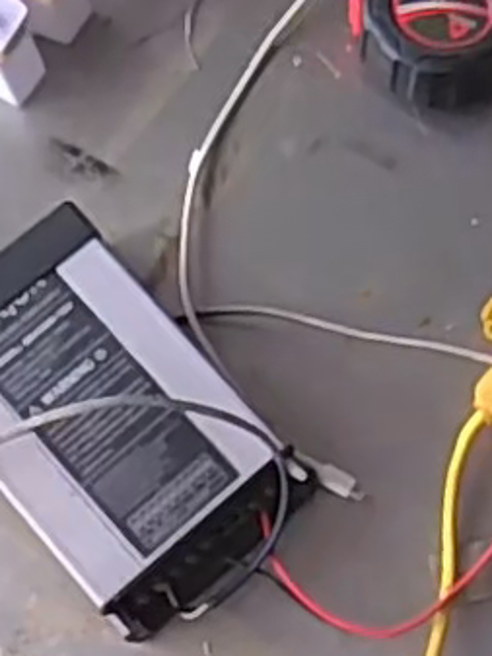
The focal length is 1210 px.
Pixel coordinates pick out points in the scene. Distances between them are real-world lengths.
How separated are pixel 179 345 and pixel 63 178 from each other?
13.0cm

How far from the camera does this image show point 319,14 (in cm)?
66.8

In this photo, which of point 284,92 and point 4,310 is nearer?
point 4,310

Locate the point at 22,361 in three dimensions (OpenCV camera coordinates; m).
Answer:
(-0.102, 0.016, 0.563)

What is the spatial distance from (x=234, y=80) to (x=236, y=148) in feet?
0.133

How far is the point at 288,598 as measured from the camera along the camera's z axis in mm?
562

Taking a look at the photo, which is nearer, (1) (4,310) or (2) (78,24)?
(1) (4,310)

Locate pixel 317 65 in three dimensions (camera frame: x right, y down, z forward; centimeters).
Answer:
(3.9, -14.1, 66.0)

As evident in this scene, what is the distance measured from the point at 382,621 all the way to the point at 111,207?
25.2 cm

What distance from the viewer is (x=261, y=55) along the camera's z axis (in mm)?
664

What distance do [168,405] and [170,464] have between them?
28 mm

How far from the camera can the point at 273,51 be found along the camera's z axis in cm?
66.4

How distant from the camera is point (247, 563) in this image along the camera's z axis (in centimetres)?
55.6

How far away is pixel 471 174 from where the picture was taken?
0.629 m

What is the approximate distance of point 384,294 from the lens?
609 mm

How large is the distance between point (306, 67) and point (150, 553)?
283mm

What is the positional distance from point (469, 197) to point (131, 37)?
20.4 centimetres

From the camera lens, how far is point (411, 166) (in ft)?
2.084

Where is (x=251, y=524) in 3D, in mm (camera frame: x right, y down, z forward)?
(3, 92, 559)

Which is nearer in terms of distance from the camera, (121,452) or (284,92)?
(121,452)

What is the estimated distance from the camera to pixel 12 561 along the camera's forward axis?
580 mm
